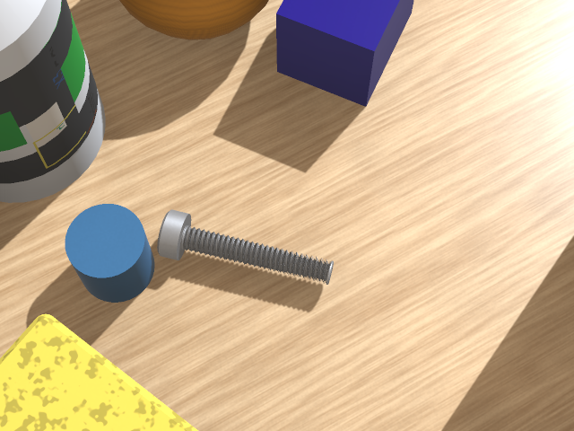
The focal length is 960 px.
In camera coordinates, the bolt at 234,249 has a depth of 0.300 metres.
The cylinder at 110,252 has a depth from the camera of 0.286 metres.
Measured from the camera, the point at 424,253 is 0.311 metres away.
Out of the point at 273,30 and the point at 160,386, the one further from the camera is the point at 273,30.
